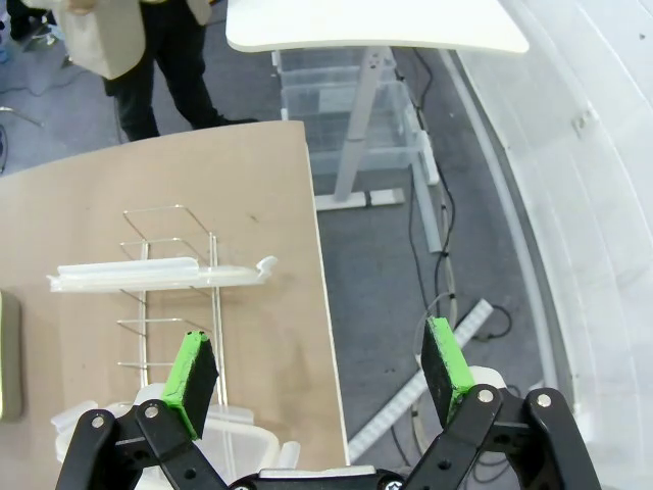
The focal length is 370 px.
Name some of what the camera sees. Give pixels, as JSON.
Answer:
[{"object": "wire rack", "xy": [144, 310]}]

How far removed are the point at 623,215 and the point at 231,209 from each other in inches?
44.70

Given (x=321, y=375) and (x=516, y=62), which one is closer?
(x=321, y=375)

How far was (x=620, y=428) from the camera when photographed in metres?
0.880

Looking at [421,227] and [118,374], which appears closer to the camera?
[118,374]

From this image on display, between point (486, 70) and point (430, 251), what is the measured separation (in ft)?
3.123

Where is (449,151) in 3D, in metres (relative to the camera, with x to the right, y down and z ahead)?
(0.553, -0.455, 1.565)

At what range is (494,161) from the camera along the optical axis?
1.564 m

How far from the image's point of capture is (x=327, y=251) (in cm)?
138.6

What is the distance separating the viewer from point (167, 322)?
388 millimetres

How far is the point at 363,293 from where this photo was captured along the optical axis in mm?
1339

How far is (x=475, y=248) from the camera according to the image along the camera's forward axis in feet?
4.665

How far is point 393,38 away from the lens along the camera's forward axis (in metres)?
0.559

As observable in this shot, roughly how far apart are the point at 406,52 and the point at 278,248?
1794mm

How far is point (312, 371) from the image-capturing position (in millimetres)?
381

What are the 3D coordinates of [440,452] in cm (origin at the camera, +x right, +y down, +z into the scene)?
(2.5, 4.4, 7.2)

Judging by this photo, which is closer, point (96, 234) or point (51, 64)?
point (96, 234)

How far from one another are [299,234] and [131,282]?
0.221 metres
